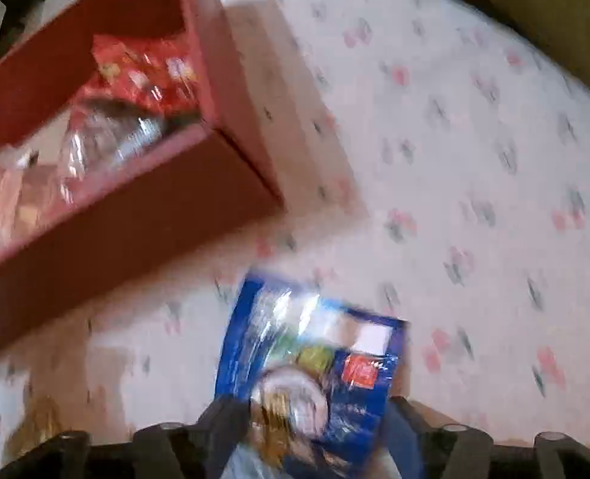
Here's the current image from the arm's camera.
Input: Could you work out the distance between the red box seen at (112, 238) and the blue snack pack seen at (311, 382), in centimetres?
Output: 10.5 centimetres.
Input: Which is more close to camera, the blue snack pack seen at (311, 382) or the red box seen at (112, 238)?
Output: The blue snack pack.
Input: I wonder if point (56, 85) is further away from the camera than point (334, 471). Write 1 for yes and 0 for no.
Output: 1
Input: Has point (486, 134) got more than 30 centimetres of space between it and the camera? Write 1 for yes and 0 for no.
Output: 0
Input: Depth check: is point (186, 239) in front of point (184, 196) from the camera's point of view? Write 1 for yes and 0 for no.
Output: 0
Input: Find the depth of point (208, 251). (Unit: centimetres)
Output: 21.5 centimetres.
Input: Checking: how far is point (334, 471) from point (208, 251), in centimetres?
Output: 12.0 centimetres.
